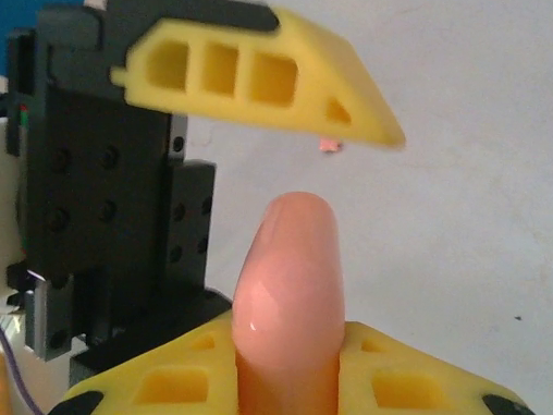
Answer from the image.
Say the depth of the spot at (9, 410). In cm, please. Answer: around 66.1 cm
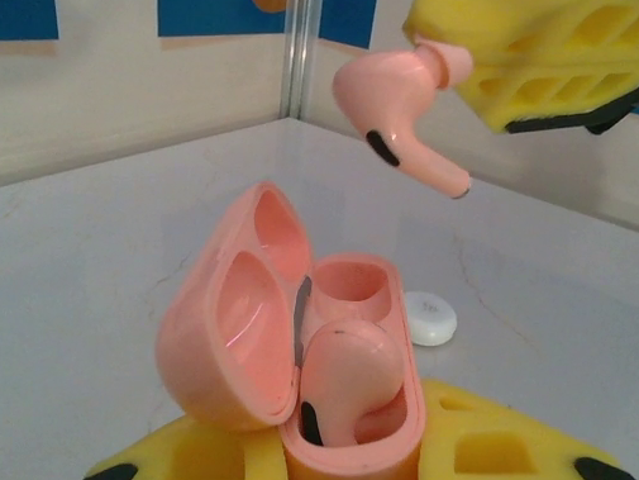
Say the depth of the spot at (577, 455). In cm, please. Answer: around 6.3 cm
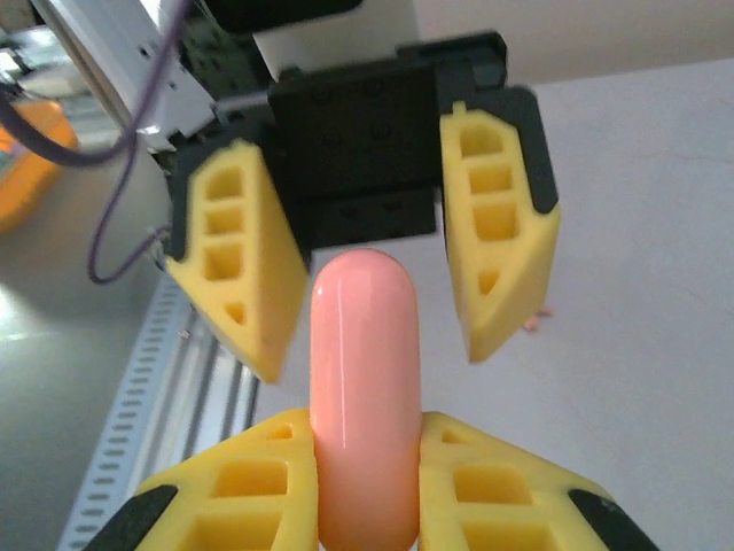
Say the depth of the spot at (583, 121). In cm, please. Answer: around 54.8 cm
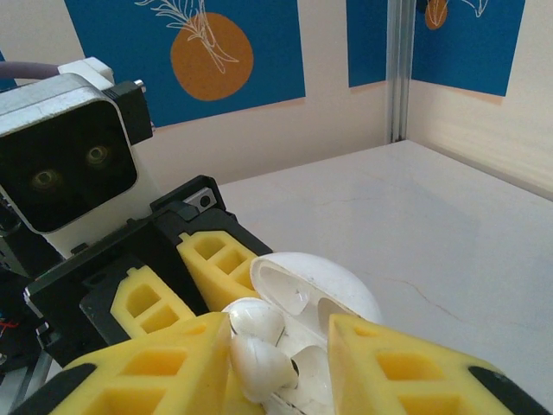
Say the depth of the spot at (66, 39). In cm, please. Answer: around 58.0 cm
